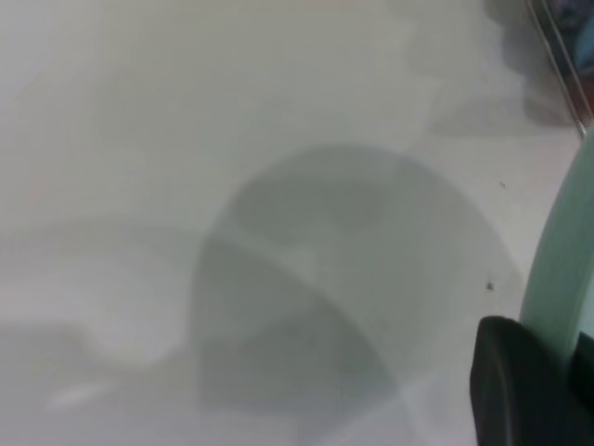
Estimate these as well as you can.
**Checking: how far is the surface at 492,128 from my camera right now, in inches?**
13.3

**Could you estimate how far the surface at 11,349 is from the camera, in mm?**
192

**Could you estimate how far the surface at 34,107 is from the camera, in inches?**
8.3

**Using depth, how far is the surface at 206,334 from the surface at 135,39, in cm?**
12.4

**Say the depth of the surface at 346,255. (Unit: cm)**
26.9

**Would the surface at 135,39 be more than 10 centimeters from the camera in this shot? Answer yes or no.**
yes

